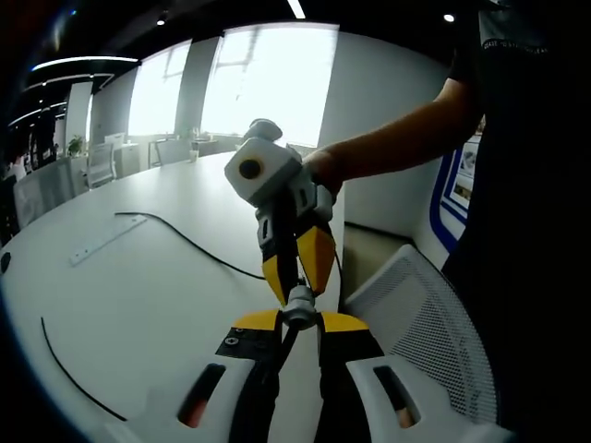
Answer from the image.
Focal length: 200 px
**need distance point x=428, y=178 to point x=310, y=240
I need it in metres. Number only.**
2.54

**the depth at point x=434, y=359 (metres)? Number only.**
0.14

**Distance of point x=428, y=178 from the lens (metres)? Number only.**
2.01

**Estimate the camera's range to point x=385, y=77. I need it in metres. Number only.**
1.73

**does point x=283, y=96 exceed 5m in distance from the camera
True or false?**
False

